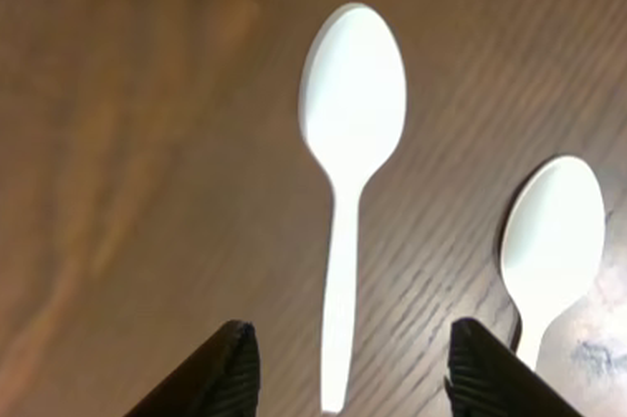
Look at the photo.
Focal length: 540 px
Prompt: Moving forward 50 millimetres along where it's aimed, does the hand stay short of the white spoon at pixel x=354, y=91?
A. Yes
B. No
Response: A

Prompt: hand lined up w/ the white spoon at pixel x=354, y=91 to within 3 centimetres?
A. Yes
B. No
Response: A

